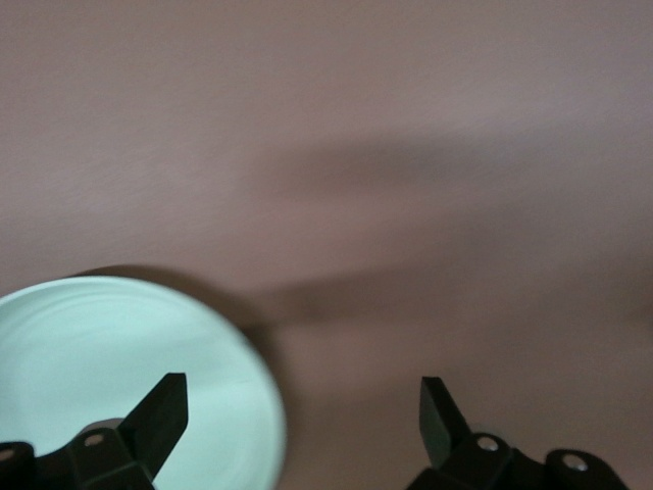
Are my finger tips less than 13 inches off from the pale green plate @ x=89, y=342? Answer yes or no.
Yes.
